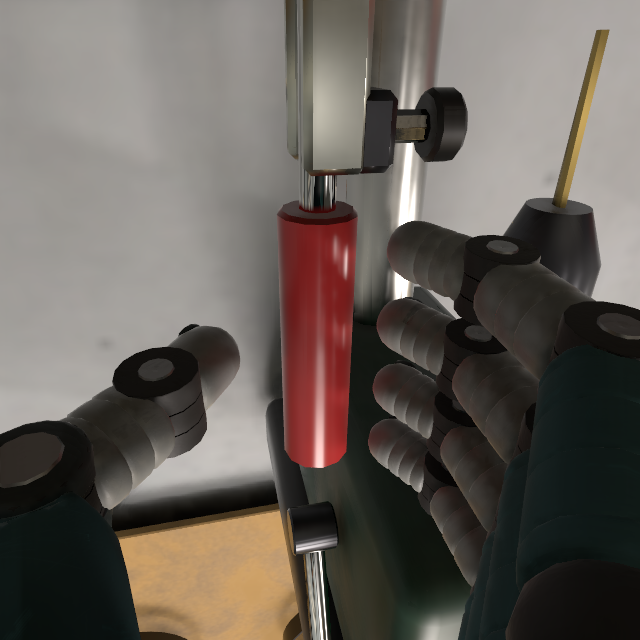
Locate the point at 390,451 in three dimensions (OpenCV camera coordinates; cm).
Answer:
(2.2, 4.2, 15.2)

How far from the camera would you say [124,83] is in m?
0.441

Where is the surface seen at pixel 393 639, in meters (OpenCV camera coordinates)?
(0.033, 0.145, 0.217)

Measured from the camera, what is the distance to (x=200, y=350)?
0.420ft

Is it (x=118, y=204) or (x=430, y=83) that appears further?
(x=118, y=204)

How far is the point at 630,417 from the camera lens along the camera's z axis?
5.9cm

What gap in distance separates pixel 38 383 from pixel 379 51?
51.3cm

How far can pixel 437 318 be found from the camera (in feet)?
0.409

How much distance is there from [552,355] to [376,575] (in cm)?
19.0

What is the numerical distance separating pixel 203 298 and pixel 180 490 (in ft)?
1.011

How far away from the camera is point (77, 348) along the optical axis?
0.553 m

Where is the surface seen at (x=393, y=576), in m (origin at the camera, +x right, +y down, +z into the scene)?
(0.032, 0.113, 0.211)

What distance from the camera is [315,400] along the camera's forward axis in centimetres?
14.5

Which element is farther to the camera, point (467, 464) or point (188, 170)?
point (188, 170)

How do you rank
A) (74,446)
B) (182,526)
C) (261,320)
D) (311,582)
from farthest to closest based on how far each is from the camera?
(182,526) → (261,320) → (311,582) → (74,446)

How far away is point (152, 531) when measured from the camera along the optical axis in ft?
2.151

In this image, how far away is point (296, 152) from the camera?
127 mm

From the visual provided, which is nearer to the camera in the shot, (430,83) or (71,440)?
(71,440)

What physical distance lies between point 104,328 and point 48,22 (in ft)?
0.979

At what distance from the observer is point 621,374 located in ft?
0.216

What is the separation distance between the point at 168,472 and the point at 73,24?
0.533 metres

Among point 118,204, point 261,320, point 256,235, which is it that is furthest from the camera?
point 261,320

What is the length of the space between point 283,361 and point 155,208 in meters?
0.407
